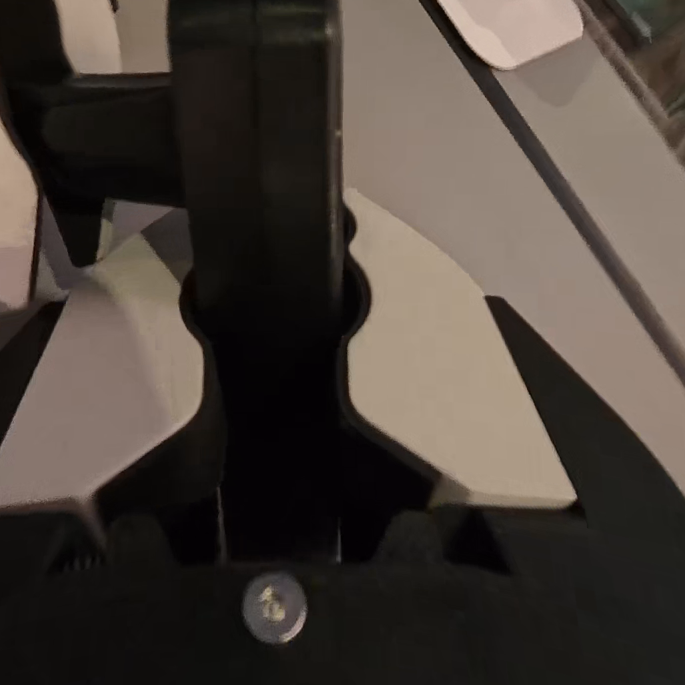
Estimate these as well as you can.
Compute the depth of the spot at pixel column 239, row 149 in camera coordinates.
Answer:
Looks like 71 mm.
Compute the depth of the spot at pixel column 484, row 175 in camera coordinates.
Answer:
Looks like 284 mm.
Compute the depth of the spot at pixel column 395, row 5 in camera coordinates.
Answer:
Looks like 279 mm.
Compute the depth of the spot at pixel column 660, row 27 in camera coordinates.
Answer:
Looks like 2569 mm.
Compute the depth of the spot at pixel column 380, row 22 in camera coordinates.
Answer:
Looks like 267 mm.
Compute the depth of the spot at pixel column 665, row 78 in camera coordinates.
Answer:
Looks like 2462 mm.
